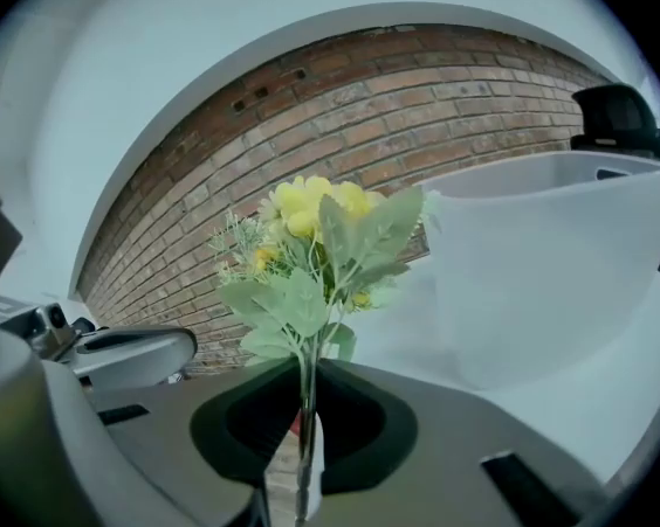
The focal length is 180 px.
> please estimate depth for the blooms located at [307, 222]
A) 22 centimeters
B) 11 centimeters
B
> Depth check: is point [205, 295] in front of the thin stems located at [304, 402] from the camera's point of view?
A) No
B) Yes
A
> Judging from the image, how far is the blooms located at [307, 222] from the thin stems located at [304, 402]?
A) 12 centimeters
B) 20 centimeters
A
